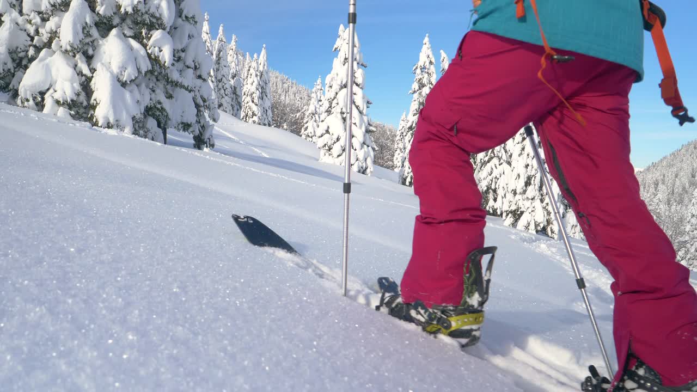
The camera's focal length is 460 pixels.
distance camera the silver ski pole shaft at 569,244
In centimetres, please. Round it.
Maybe 147 cm.
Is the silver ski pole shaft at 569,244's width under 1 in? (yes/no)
yes
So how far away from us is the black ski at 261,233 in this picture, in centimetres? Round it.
Looks like 178 cm.
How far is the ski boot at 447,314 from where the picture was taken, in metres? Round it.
That's 1.29 m.
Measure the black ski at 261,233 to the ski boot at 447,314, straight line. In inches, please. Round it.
Estimated: 32 in.
